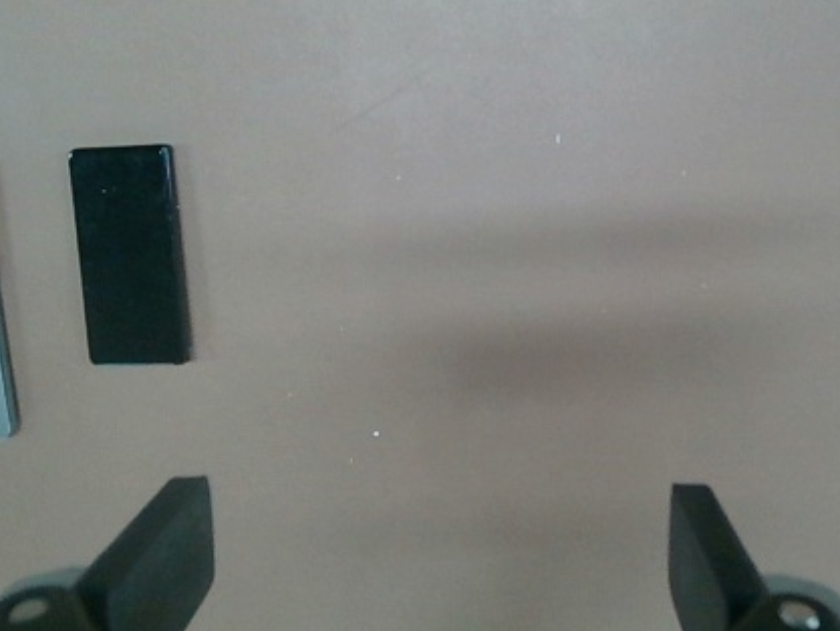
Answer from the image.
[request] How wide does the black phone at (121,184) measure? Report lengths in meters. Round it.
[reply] 0.08 meters
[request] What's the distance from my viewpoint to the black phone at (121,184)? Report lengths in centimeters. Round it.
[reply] 55 centimeters
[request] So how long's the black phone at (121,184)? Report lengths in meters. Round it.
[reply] 0.15 meters
